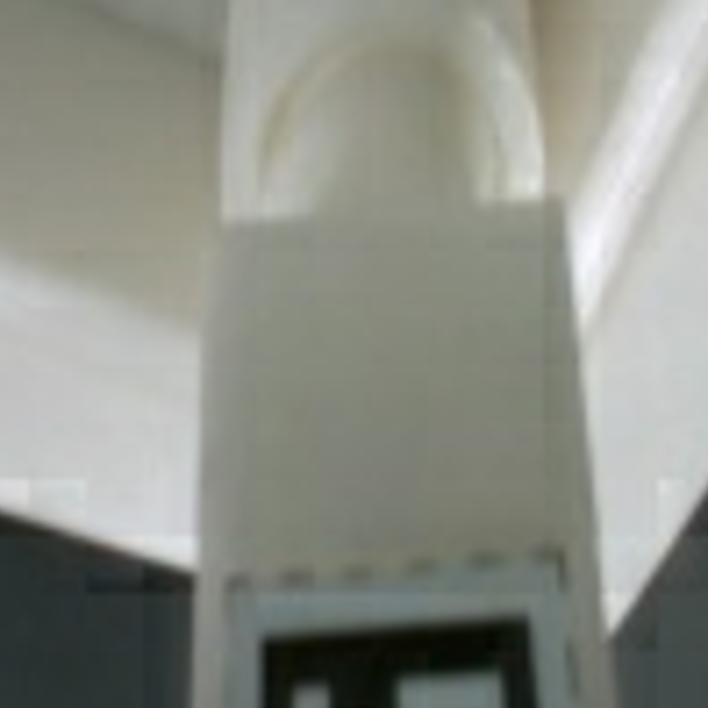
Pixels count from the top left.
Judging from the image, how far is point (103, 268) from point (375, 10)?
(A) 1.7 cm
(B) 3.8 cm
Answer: (B)
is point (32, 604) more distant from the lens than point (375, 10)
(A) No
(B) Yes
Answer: (B)
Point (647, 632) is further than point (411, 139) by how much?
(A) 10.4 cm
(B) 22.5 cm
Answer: (A)
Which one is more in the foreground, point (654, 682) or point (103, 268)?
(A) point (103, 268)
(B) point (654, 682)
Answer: (A)
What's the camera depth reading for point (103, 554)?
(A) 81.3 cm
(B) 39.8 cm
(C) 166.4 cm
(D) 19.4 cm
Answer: (D)
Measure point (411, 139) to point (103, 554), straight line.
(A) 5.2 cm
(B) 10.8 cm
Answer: (B)
